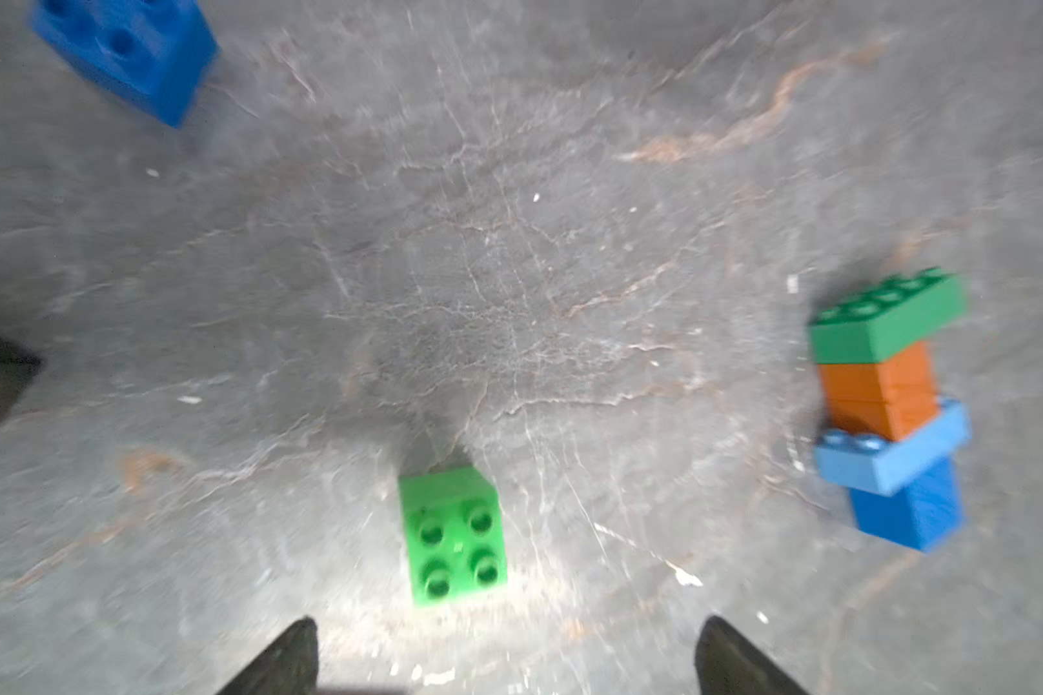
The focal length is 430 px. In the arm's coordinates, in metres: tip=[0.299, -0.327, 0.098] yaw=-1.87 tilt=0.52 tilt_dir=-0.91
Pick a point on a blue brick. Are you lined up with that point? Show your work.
Blue brick: pixel (143, 46)
Going straight down, the gripper lands at: (455, 549)
Error right in the image ≈ -0.088 m
Error up in the image ≈ 0.145 m
Image right, in the arm's axes = (cos(yaw), sin(yaw)) = (cos(-1.87), sin(-1.87)) = (-0.295, -0.956)
Image up, in the arm's axes = (-sin(yaw), cos(yaw)) = (0.956, -0.295)
Move = error right × image right + error up × image up = -0.088 × (-0.295, -0.956) + 0.145 × (0.956, -0.295) = (0.165, 0.041) m
New position = tip + move = (0.299, -0.327) + (0.165, 0.041) = (0.464, -0.286) m
Distance to move = √(0.165² + 0.041²) = 0.170 m
Lined up (within 0.02 m)? 0.170 ≥ 0.02, so no
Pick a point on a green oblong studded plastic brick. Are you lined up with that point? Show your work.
Green oblong studded plastic brick: pixel (866, 329)
Going straight down, the gripper lands at: (455, 549)
Error right in the image ≈ 0.197 m
Error up in the image ≈ 0.071 m
Image right, in the arm's axes = (cos(yaw), sin(yaw)) = (cos(-1.87), sin(-1.87)) = (-0.295, -0.956)
Image up, in the arm's axes = (-sin(yaw), cos(yaw)) = (0.956, -0.295)
Move = error right × image right + error up × image up = 0.197 × (-0.295, -0.956) + 0.071 × (0.956, -0.295) = (0.010, -0.209) m
New position = tip + move = (0.299, -0.327) + (0.010, -0.209) = (0.309, -0.536) m
Distance to move = √(0.010² + (-0.209)²) = 0.209 m
Lined up (within 0.02 m)? 0.209 ≥ 0.02, so no
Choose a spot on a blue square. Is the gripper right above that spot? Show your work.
Blue square: pixel (914, 517)
Going straight down, the gripper lands at: (455, 549)
Error right in the image ≈ 0.231 m
Error up in the image ≈ -0.015 m, ignoring height (the point only appears above the landing spot because of the viewpoint)
Image right, in the arm's axes = (cos(yaw), sin(yaw)) = (cos(-1.87), sin(-1.87)) = (-0.295, -0.956)
Image up, in the arm's axes = (-sin(yaw), cos(yaw)) = (0.956, -0.295)
Move = error right × image right + error up × image up = 0.231 × (-0.295, -0.956) + (-0.015) × (0.956, -0.295) = (-0.082, -0.216) m
New position = tip + move = (0.299, -0.327) + (-0.082, -0.216) = (0.217, -0.543) m
Distance to move = √((-0.082)² + (-0.216)²) = 0.231 m
Lined up (within 0.02 m)? 0.231 ≥ 0.02, so no
